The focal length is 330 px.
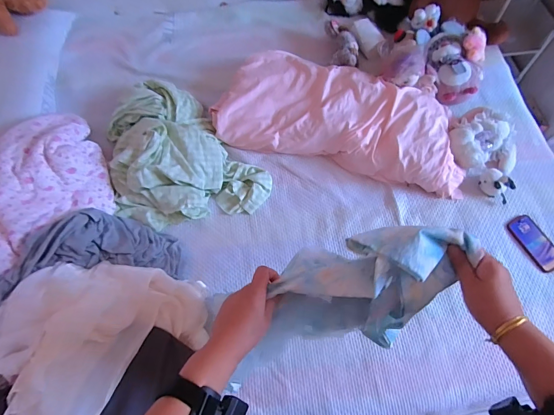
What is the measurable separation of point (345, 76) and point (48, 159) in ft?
2.945

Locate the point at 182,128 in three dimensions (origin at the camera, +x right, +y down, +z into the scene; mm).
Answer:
(-279, -243, 1046)

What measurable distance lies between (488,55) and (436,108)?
21.58 inches

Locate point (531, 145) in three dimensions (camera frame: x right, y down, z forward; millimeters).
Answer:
(905, -220, 1060)

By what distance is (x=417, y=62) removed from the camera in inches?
39.32

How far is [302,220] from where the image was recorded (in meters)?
1.010

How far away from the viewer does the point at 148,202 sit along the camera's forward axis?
103.3 centimetres

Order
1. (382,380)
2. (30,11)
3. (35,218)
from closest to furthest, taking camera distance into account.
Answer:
1. (382,380)
2. (35,218)
3. (30,11)

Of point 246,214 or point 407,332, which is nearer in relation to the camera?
point 407,332

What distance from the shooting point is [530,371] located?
0.318 meters

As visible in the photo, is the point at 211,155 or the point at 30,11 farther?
the point at 30,11

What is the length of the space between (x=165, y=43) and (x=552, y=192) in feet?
4.990

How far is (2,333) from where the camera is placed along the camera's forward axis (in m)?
0.836

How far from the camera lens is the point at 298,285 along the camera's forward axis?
457 mm

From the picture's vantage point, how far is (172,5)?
4.693 feet

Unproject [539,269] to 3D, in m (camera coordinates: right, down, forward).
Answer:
(0.777, 0.185, 0.881)

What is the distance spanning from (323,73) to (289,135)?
0.246m

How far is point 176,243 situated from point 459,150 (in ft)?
3.017

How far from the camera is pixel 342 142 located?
39.85 inches

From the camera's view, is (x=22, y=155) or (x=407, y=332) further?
(x=22, y=155)

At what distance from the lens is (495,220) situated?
0.954m

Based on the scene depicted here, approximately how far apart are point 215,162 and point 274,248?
0.320 metres

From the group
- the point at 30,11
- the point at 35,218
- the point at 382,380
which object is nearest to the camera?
the point at 382,380
